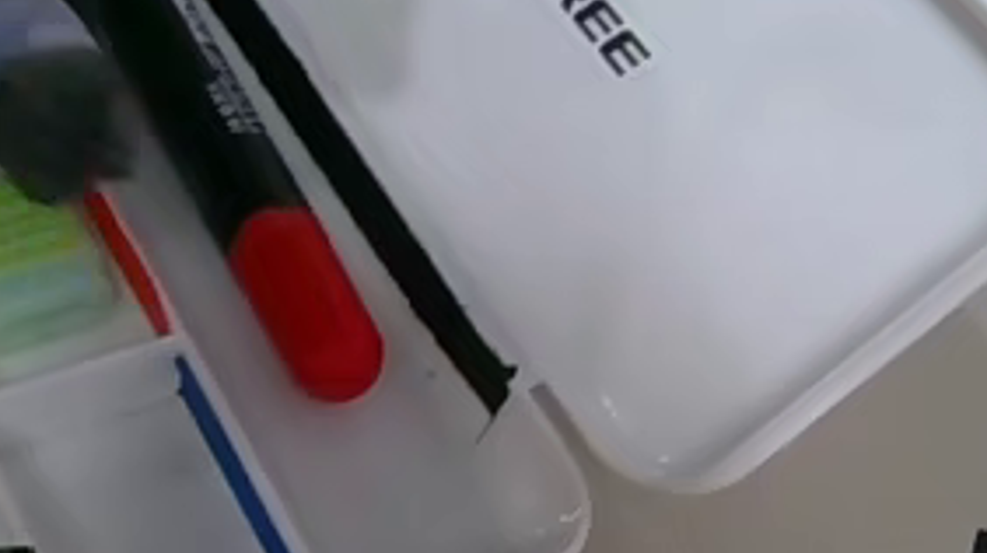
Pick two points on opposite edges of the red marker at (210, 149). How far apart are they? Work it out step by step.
Physical size ≈ 1.7 cm
Edges: (178, 167), (261, 122)
Size in pixels = √((261 - 178)² + (167 - 122)²) = 94 px
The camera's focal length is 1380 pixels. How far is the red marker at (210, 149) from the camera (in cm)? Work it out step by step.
Distance = focal length · physical size / size in pixels = 1380 · 1.7 / 94 = 25.0 cm
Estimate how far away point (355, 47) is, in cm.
26.5
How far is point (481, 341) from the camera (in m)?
0.238
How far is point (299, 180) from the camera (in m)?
0.269
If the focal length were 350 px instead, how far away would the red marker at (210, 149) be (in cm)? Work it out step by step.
Distance = focal length · physical size / size in pixels = 350 · 1.7 / 94 = 6.3 cm
